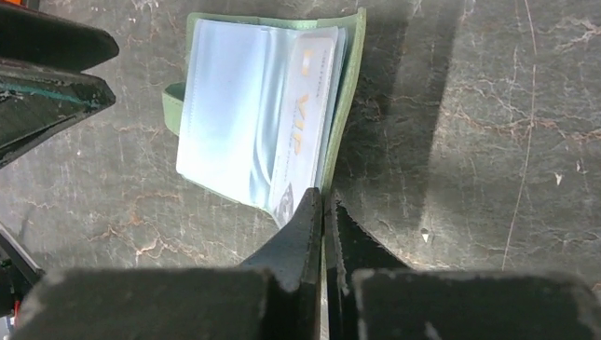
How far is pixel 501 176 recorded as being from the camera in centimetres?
14.7

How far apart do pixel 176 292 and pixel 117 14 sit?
1.086 ft

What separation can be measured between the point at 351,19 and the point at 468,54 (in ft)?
0.164

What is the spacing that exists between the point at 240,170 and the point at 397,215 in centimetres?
8.9

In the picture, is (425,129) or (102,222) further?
(102,222)

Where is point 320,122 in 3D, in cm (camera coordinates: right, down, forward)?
(0.8, -1.9, 15.9)

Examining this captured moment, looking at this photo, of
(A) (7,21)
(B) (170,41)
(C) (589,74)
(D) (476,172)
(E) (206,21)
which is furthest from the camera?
(B) (170,41)

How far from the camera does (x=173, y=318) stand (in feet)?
0.119

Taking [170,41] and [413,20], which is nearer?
[413,20]

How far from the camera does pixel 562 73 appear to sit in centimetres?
13.0

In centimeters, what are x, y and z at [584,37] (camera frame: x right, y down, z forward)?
(9.4, -4.4, 12.4)

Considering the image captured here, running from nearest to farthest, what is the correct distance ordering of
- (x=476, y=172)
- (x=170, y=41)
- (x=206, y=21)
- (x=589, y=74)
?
(x=589, y=74)
(x=476, y=172)
(x=206, y=21)
(x=170, y=41)

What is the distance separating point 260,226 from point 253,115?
6.5 centimetres

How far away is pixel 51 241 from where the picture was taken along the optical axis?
45.3cm

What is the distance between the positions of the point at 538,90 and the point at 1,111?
0.679 ft

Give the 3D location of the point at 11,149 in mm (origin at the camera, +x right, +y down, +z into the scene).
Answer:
(-122, -9, 178)

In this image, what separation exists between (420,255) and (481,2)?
4.14 inches

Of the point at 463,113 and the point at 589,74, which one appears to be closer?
the point at 589,74

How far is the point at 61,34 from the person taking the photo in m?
0.205

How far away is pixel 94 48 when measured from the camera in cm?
21.4

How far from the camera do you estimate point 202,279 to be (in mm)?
43

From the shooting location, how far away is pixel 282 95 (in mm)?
196

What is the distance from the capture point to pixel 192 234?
0.281m
